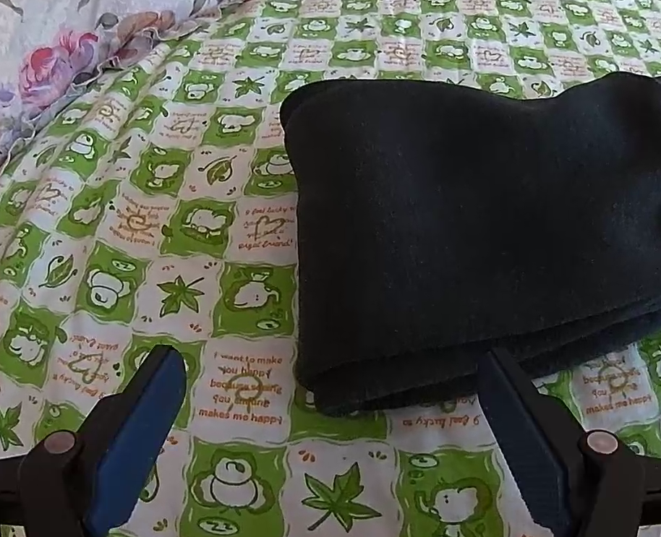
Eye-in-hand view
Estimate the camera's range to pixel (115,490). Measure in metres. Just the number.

0.072

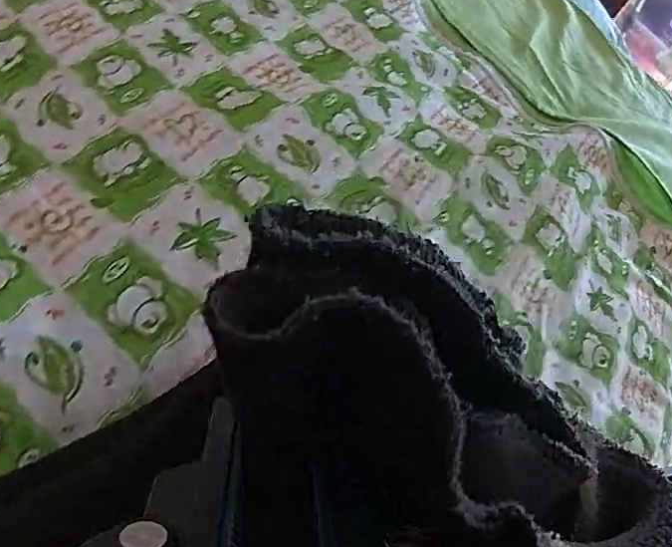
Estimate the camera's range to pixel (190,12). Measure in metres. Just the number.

0.339

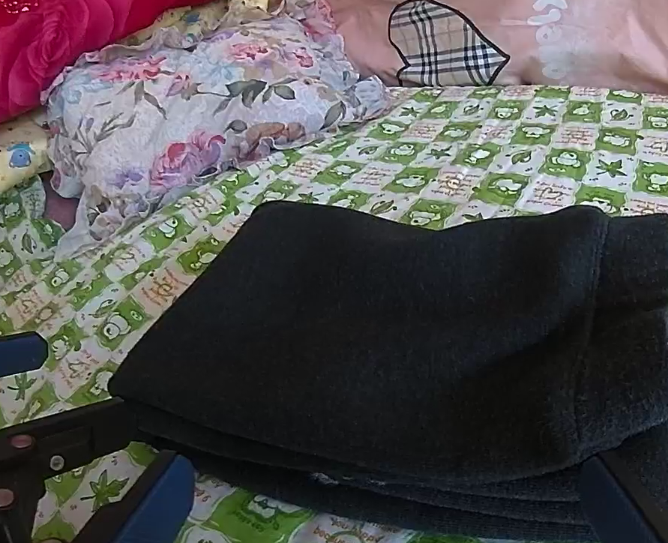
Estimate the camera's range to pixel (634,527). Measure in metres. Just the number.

0.068

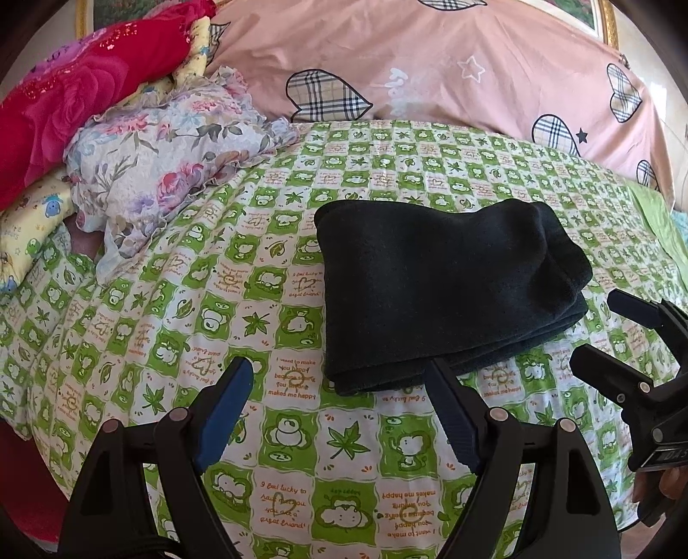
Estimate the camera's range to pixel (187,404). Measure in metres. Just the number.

0.168

